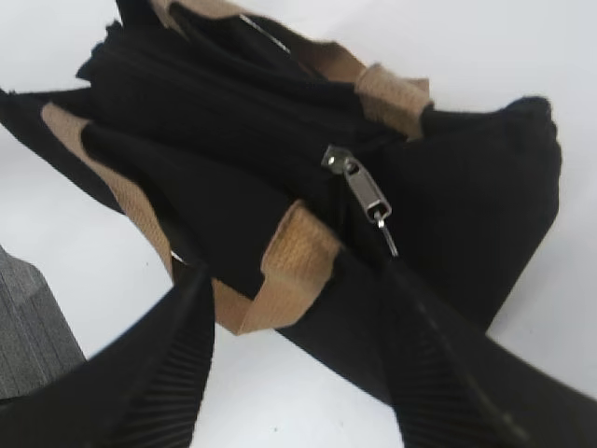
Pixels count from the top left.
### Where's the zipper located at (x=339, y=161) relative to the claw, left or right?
Horizontally, the zipper located at (x=339, y=161) is offset from the gripper to the right.

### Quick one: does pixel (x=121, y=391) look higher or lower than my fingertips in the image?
Pixel (x=121, y=391) is lower in the image.

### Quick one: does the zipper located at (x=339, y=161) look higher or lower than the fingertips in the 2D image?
The zipper located at (x=339, y=161) is higher in the 2D image.

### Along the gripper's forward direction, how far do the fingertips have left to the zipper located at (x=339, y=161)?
The forward distance from the fingertips along the tool axis to the zipper located at (x=339, y=161) is 0.058 meters.

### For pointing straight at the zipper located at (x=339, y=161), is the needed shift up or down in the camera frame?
In image space, the end effector points at the zipper located at (x=339, y=161) after moving up.

